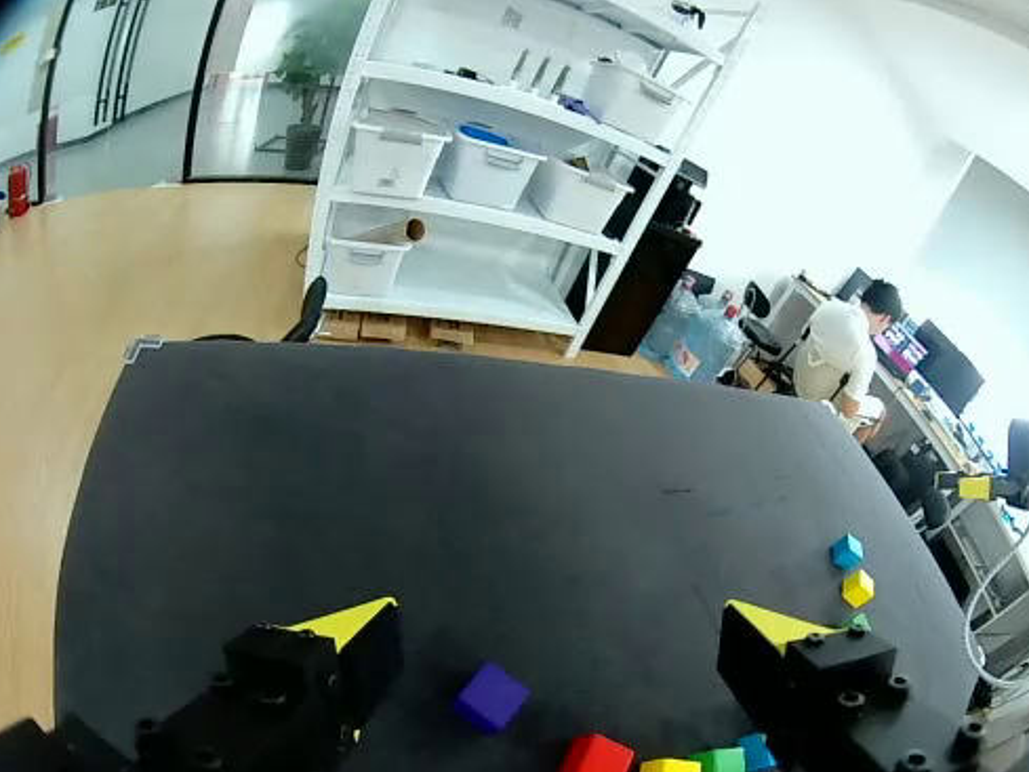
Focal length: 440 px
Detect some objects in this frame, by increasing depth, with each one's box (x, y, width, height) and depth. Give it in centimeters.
1. purple cube: [455, 663, 75, 69]; 21.3 cm
2. blue cube: [739, 734, 37, 38]; 24.6 cm
3. yellow cube: [842, 570, 33, 38]; 42.4 cm
4. blue cube: [831, 534, 32, 38]; 46.7 cm
5. office chair: [196, 276, 132, 67]; 72.5 cm
6. white plastic bin: [349, 109, 101, 89]; 99.7 cm
7. white plastic bin: [585, 61, 101, 82]; 108.7 cm
8. white plastic bin: [440, 130, 107, 80]; 117.9 cm
9. white plastic bin: [324, 238, 88, 59]; 128.4 cm
10. white plastic bin: [530, 160, 103, 73]; 134.3 cm
11. plastic water bottle: [667, 305, 78, 78]; 210.2 cm
12. plastic water bottle: [638, 276, 61, 86]; 211.7 cm

